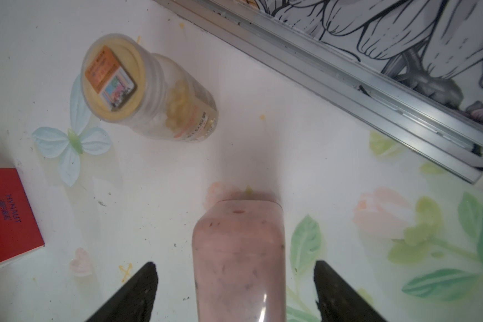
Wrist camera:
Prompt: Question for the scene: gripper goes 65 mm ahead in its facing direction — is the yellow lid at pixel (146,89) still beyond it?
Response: no

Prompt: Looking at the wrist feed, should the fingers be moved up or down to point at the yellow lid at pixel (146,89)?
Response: up

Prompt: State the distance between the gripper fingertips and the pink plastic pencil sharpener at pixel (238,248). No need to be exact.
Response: about 9 mm

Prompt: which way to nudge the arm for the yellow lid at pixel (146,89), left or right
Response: left

